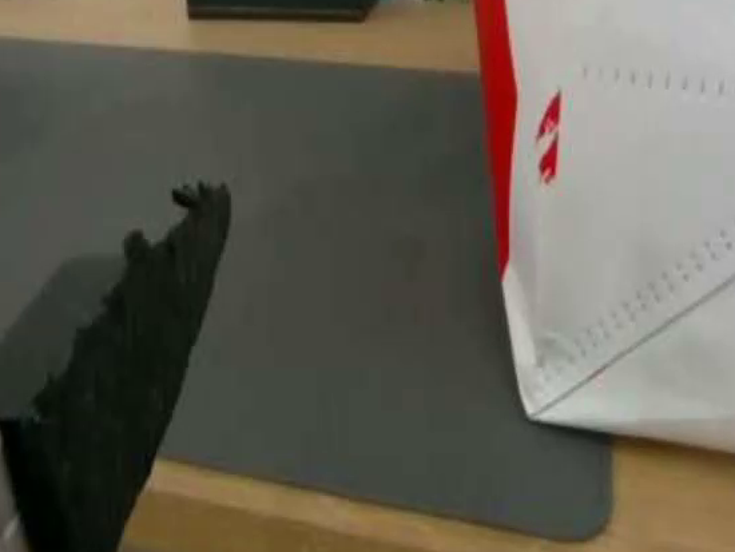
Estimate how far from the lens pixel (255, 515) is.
0.232m.
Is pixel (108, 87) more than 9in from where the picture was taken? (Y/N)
Y.
